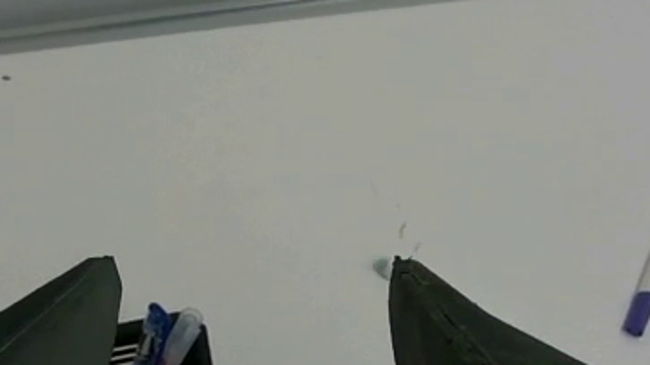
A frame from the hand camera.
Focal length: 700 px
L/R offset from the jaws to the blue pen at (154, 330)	left by 2.1 inches
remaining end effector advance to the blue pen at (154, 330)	3.4 inches
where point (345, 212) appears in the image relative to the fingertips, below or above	above
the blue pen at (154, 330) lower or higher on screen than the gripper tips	lower
